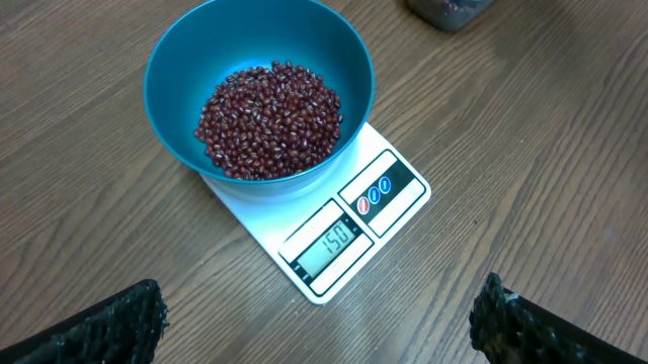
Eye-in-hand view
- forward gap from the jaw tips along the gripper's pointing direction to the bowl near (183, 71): 0.212m
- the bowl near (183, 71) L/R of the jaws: left
